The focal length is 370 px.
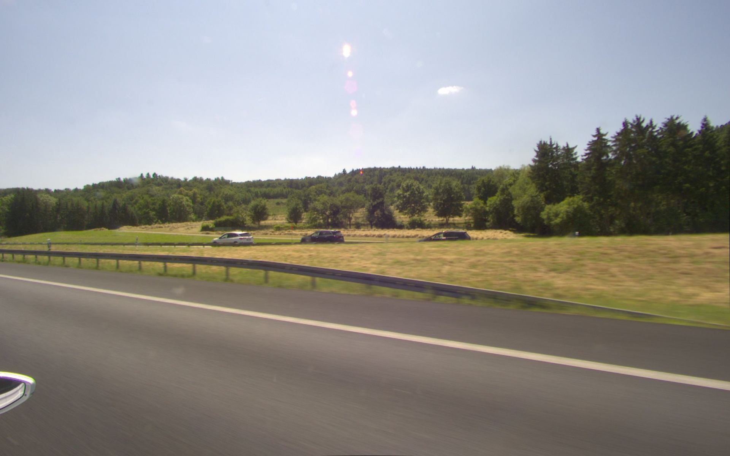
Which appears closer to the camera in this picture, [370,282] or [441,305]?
[441,305]

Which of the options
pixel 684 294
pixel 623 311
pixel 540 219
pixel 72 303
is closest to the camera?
pixel 623 311

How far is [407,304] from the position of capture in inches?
331

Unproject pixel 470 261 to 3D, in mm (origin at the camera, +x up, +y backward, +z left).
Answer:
(-940, -13638, -3824)

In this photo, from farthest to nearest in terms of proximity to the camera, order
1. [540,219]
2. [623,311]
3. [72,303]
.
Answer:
[540,219] > [72,303] > [623,311]

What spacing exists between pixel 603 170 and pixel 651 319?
5429cm

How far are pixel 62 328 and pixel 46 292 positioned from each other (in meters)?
5.64

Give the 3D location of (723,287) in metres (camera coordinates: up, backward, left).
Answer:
(-1.29, -9.48, -9.10)

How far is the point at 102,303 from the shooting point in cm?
854

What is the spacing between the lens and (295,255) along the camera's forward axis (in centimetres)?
1799

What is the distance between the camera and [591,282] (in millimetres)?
10842

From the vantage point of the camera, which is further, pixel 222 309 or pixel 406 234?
pixel 406 234

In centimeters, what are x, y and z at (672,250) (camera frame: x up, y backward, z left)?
(-48, -1191, -981)

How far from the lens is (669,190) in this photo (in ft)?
171

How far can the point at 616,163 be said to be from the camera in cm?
5085

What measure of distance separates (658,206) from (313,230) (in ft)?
188

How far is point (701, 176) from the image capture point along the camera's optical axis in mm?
54191

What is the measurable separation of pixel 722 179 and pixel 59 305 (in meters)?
74.2

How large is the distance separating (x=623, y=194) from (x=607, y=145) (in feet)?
27.5

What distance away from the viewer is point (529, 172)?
6949 cm

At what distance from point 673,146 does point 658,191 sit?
31.5ft

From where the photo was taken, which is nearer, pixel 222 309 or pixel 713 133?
pixel 222 309

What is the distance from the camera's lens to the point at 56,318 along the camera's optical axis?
6892 millimetres
